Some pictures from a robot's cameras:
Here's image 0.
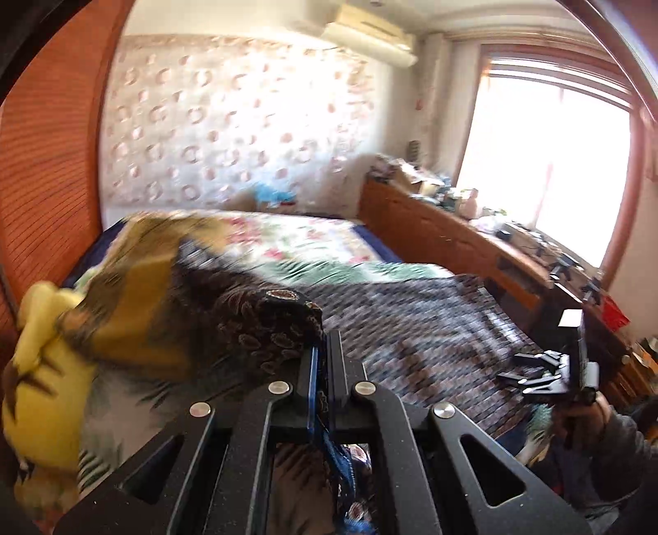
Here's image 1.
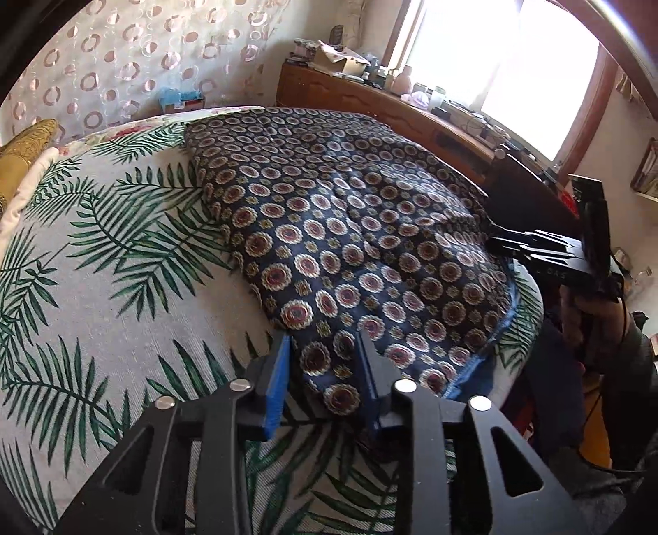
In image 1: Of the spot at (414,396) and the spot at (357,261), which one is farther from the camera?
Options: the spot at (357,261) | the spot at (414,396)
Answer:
the spot at (357,261)
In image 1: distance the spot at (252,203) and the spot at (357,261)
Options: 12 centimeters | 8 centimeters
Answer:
8 centimeters
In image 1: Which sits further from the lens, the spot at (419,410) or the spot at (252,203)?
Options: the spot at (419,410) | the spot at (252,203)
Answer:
the spot at (252,203)
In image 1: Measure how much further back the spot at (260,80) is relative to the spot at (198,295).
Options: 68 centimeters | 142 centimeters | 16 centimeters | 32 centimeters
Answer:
142 centimeters
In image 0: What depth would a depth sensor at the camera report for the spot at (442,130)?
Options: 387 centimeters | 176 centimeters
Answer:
176 centimeters
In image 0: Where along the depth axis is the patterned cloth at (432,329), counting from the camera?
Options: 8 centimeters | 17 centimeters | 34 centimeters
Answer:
34 centimeters
